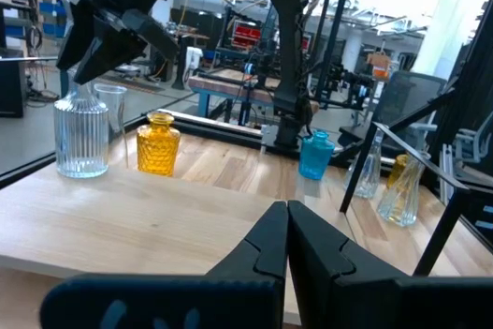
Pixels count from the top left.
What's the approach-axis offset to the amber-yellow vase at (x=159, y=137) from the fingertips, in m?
Roughly 0.392 metres.
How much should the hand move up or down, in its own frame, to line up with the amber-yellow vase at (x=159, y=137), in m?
0.077 metres down.
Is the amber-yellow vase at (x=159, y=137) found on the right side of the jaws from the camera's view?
Nope.
